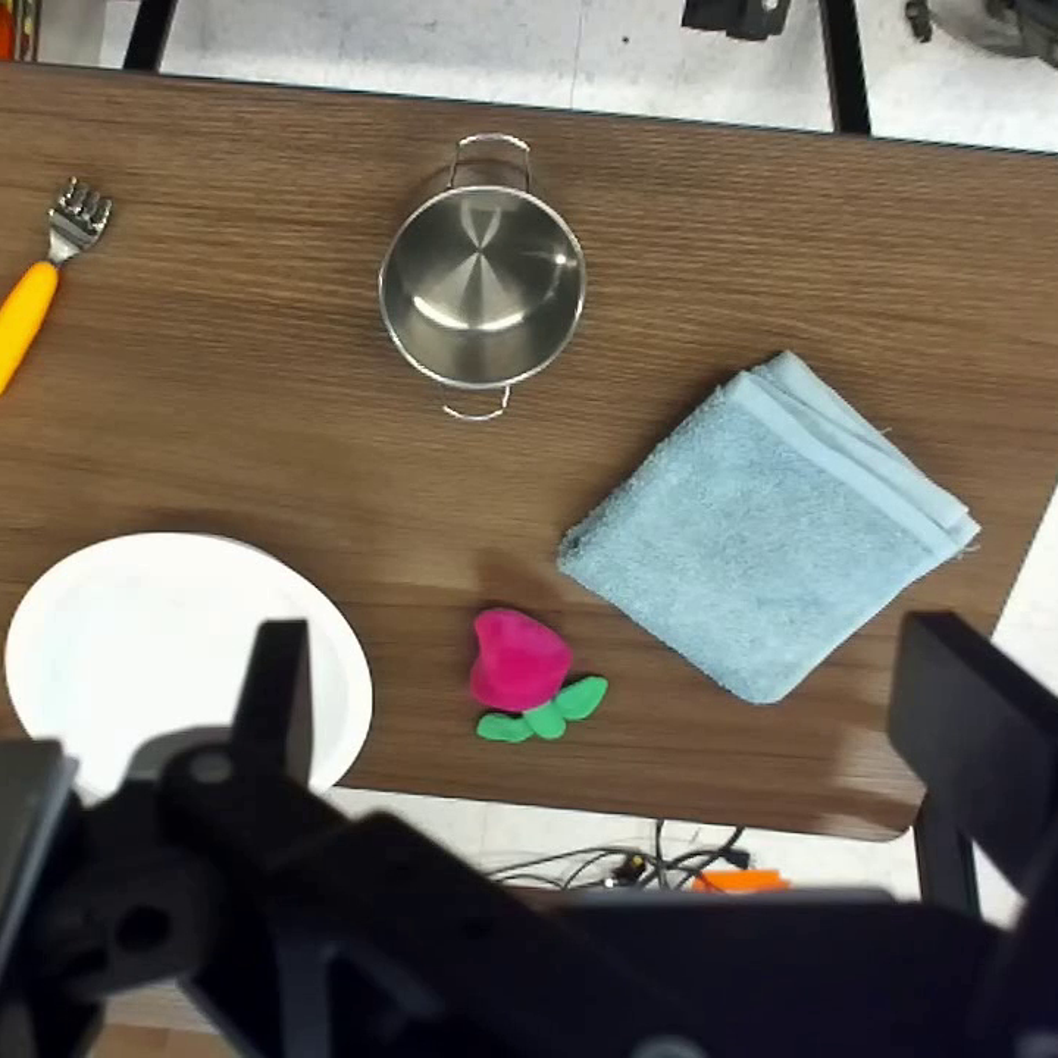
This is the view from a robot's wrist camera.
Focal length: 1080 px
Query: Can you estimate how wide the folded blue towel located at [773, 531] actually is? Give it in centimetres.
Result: 16.6 centimetres
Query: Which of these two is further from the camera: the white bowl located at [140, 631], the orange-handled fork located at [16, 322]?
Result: The white bowl
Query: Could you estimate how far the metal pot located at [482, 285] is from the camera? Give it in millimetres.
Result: 547 millimetres
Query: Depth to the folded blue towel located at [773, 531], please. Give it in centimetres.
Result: 57.8 centimetres
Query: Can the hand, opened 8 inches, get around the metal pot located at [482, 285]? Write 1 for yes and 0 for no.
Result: 1
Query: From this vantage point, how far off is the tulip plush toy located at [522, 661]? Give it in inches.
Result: 25.6 inches
